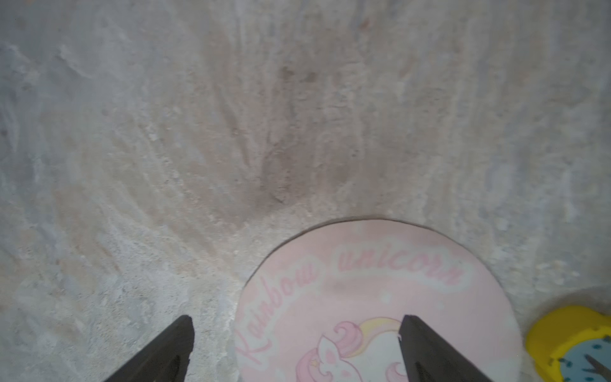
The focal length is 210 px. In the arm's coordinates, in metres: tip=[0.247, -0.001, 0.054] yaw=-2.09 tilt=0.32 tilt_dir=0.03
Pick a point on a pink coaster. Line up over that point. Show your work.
Pink coaster: pixel (327, 299)
Spot straight below the gripper: (309, 272)
Offset right in the image ~ 0.012 m
Offset up in the image ~ -0.016 m
Image right, in the arm's axes = (cos(yaw), sin(yaw)) = (cos(-2.09), sin(-2.09)) = (-0.496, -0.868)
Image up, in the arm's axes = (-sin(yaw), cos(yaw)) = (0.868, -0.496)
Move = offset right * image right + offset up * image up = 0.012 * (-0.496, -0.868) + (-0.016) * (0.868, -0.496) = (-0.020, -0.002) m
New position = tip + move = (0.247, -0.001) + (-0.020, -0.002) = (0.227, -0.003) m
Distance to move = sqrt((-0.020)**2 + (-0.002)**2) = 0.02010 m
Lined up already (within 0.02 m)? 0.02010 >= 0.02, so no
